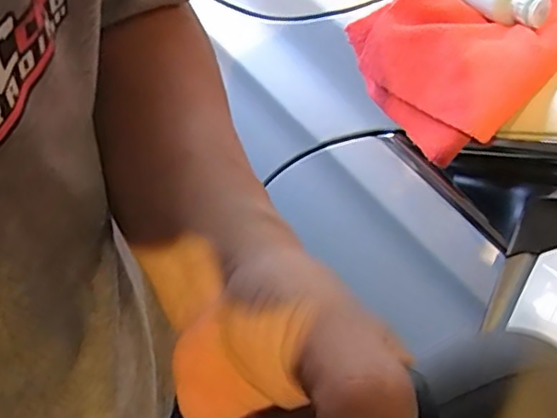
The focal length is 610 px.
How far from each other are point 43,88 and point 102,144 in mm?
77

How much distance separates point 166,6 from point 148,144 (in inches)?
3.69

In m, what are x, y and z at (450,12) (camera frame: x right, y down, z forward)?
(0.137, -0.157, 0.471)

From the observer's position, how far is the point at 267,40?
24.06 inches

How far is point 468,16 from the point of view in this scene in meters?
0.470

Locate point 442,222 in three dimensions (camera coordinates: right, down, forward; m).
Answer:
(0.136, 0.011, 0.492)

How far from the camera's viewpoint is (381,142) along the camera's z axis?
1.753ft

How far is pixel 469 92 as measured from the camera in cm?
42.6

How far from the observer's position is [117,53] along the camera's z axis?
1.057 ft

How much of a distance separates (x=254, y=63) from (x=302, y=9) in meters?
0.075

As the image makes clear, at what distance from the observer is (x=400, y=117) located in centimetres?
47.9

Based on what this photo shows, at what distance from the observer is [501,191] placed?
1.516ft

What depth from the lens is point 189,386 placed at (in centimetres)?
24.6

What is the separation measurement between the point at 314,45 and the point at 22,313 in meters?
0.392

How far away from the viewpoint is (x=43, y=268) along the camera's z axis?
0.861 ft

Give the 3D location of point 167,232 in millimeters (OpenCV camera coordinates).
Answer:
(-48, 10, 281)
